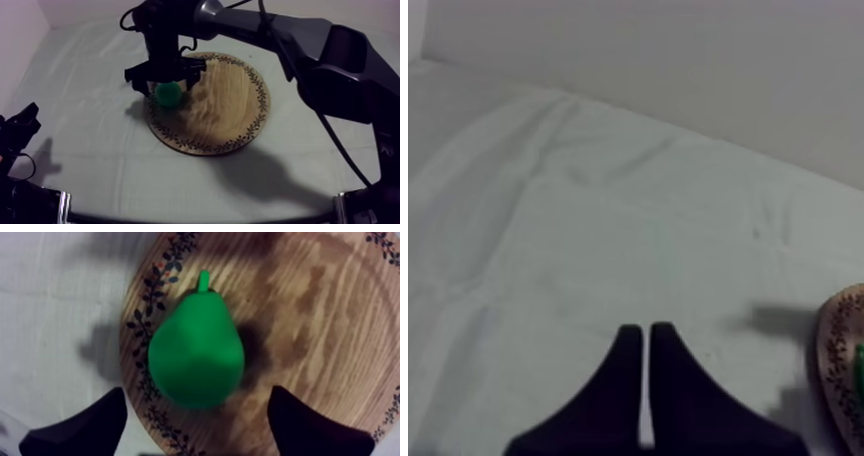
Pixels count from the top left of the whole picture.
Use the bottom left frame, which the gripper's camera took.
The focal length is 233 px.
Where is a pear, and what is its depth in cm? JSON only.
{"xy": [196, 354], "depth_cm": 13.2}
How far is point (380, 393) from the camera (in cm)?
18.8
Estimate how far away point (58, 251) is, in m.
0.168
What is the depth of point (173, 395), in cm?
14.3
